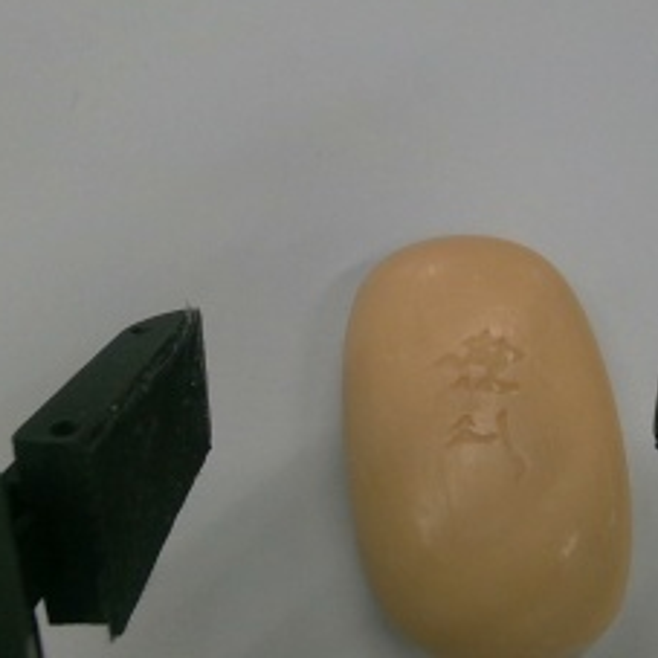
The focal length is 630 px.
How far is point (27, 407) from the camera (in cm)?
15.3
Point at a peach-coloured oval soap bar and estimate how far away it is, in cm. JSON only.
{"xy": [485, 442], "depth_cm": 12.1}
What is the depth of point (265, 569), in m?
0.136
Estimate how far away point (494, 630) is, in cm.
11.3
